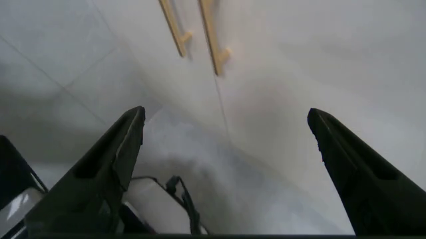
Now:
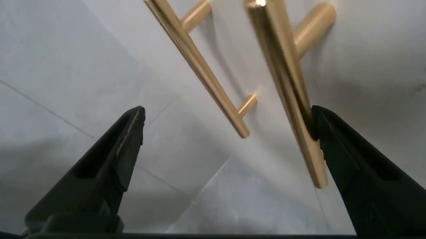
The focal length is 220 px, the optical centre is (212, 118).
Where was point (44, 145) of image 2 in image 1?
out of view
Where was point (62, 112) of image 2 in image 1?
out of view
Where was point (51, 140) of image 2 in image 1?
out of view
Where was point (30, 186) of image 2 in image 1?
out of view
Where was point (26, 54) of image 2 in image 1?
out of view
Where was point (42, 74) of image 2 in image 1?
out of view
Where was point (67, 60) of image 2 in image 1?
out of view
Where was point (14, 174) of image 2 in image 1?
out of view
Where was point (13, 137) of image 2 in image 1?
out of view
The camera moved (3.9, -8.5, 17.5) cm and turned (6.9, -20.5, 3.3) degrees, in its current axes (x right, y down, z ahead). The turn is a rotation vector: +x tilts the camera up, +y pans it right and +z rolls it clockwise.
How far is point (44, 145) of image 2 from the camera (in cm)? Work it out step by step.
Match in image 1: out of view, so can't triangulate
Estimated depth: about 65.7 cm
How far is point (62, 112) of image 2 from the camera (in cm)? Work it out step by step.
Match in image 1: out of view, so can't triangulate
Estimated depth: about 65.0 cm
